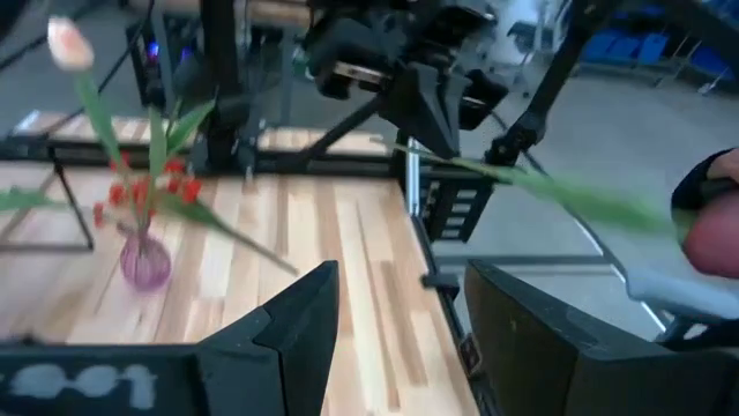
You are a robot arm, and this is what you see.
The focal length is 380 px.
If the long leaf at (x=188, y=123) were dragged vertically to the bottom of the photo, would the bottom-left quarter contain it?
Yes
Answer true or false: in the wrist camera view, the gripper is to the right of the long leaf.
True
